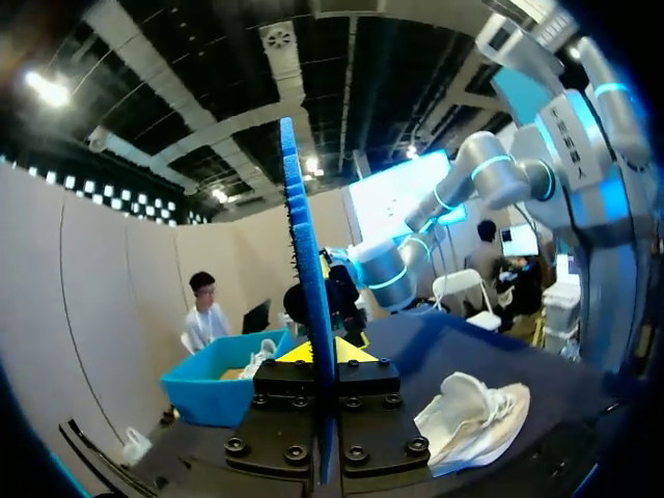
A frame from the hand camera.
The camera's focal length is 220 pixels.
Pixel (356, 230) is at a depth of 2.39 metres.
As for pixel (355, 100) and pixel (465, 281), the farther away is pixel (355, 100).
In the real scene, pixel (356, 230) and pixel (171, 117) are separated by 3.93 metres, point to point.
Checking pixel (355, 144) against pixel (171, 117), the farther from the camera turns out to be pixel (355, 144).
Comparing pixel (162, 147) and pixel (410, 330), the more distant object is pixel (162, 147).
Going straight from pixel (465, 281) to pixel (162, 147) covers 5.50 metres.
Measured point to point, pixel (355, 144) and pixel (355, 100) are 1.50 metres apart.
